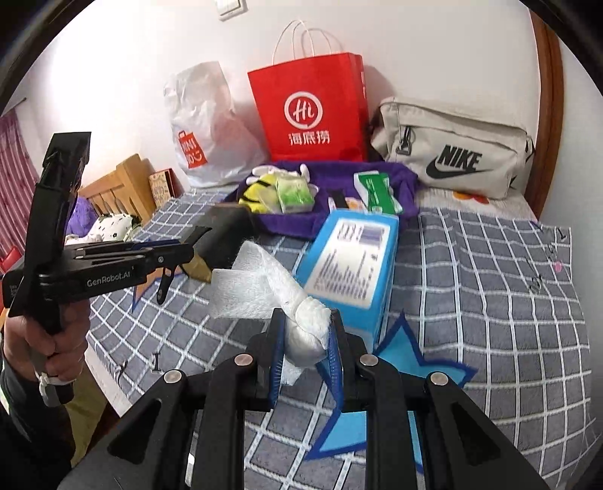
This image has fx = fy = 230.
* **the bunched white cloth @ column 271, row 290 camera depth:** 13.2 cm.
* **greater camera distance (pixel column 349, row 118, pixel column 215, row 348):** Pixel column 349, row 118.
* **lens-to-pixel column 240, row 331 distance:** 25.6 cm.
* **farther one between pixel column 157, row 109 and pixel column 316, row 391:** Pixel column 157, row 109.
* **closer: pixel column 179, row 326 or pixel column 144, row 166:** Pixel column 179, row 326.
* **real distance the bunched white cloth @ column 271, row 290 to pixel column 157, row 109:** 93.2 cm.
